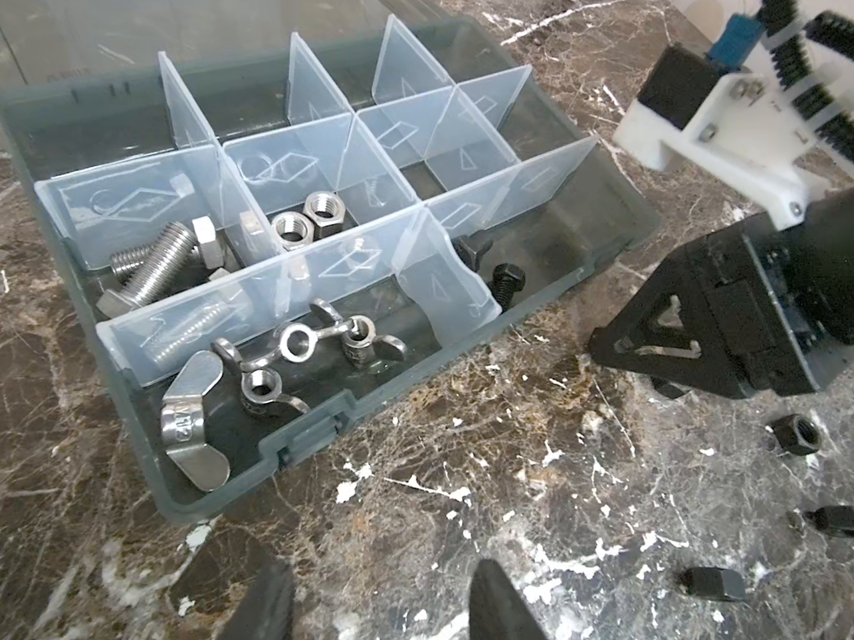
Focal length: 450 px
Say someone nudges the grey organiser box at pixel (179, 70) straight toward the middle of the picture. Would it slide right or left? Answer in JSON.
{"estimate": "right"}
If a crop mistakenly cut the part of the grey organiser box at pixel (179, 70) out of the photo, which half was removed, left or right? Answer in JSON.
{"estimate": "left"}
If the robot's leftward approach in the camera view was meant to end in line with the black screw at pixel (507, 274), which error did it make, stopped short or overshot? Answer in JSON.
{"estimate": "overshot"}
